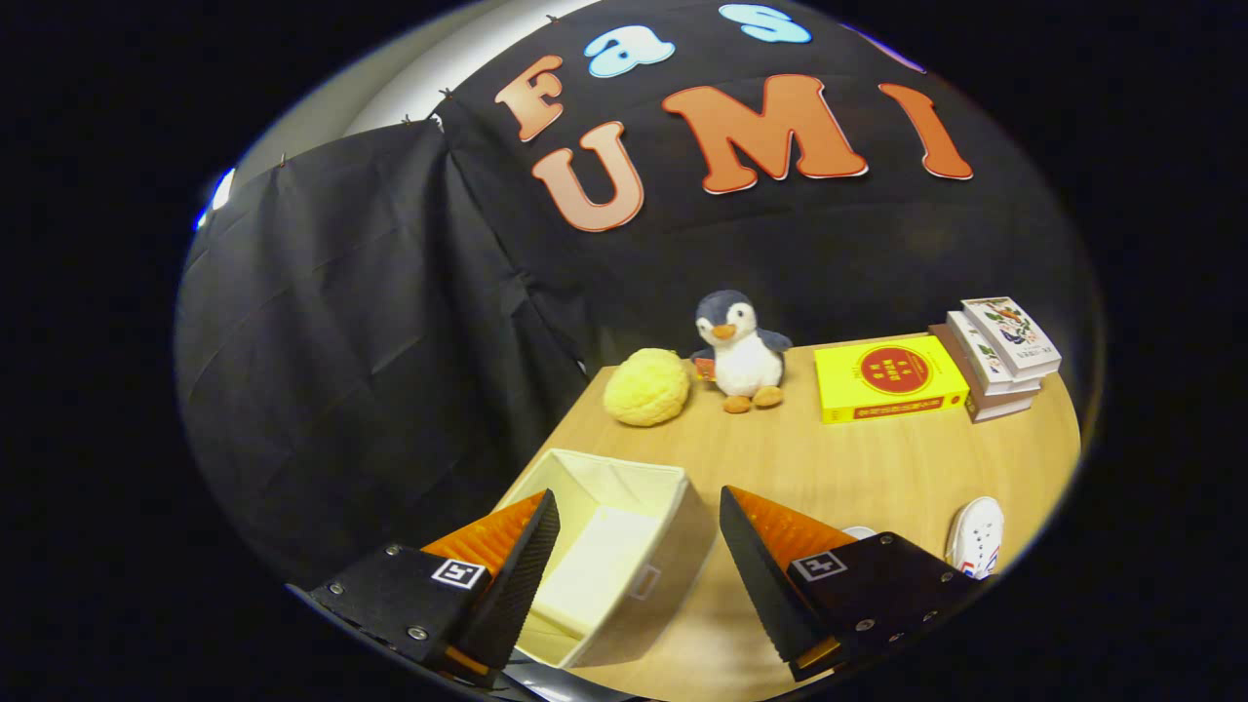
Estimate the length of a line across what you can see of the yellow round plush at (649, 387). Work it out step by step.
Actual span: about 13.8 cm
Endpoints: (610, 379), (686, 395)
Span in pixels = sqrt((686 - 610)^2 + (395 - 379)^2) = 78 px
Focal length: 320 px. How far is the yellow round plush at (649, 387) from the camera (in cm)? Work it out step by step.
Distance = focal length * actual span / span in pixels = 320 * 13.8 / 78 = 56.6 cm
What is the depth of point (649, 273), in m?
0.79
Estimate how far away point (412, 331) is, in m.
0.76
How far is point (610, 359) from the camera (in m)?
1.08
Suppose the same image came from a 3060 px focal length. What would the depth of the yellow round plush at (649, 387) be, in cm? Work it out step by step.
Distance = focal length * actual span / span in pixels = 3060 * 13.8 / 78 = 541.4 cm
